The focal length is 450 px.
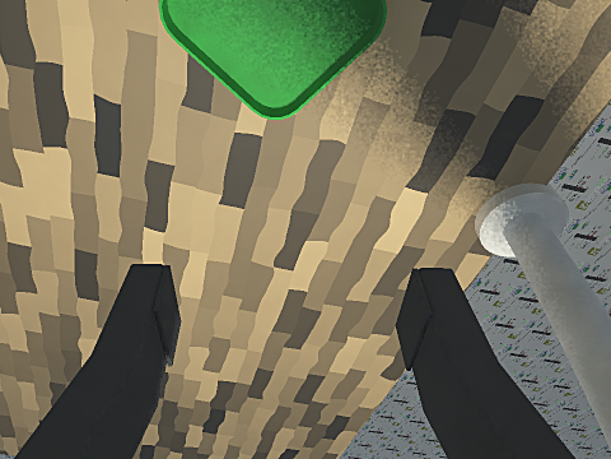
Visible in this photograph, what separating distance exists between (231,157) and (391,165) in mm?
166

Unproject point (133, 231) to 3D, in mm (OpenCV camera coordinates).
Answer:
(-205, 2, 519)

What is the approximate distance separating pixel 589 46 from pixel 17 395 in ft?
3.052

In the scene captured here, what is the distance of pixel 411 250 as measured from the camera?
0.552m

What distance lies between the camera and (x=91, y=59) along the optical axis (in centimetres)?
39.0

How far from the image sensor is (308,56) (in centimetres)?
39.7

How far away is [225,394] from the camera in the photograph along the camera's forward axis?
751mm

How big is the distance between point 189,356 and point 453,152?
1.559ft

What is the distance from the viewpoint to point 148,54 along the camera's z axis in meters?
0.390

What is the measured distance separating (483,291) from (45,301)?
1713 mm

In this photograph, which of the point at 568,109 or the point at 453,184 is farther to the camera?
the point at 453,184

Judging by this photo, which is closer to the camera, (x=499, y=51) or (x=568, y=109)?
(x=499, y=51)

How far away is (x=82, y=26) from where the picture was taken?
1.222ft

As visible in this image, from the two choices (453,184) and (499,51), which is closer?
(499,51)

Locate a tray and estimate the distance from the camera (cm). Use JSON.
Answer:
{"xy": [274, 45], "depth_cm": 38.9}

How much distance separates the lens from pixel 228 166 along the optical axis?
46.8cm

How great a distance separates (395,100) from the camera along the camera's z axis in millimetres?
430

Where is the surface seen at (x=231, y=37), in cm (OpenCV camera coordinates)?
(-6.4, -16.5, 38.3)
